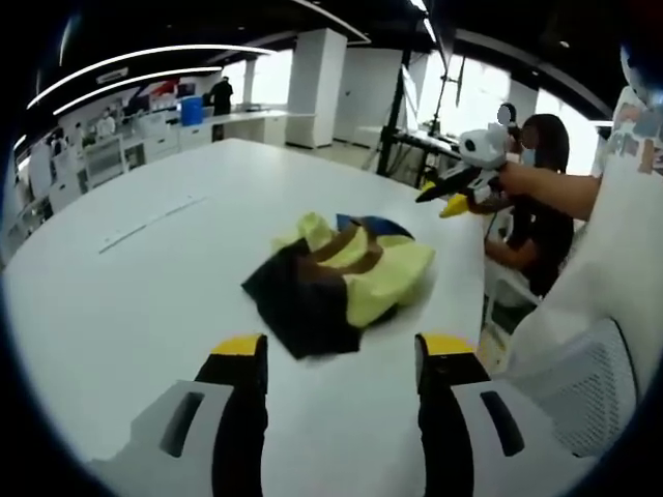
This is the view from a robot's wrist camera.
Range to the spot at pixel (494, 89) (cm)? ~257.6 cm
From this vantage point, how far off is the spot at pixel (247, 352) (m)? ~0.085 m
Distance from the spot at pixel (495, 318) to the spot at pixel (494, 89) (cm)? ~433.8 cm
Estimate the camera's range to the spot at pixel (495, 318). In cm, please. ~72.0 cm
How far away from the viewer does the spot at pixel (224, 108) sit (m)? ~3.195 m
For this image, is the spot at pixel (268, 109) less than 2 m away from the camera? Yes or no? No
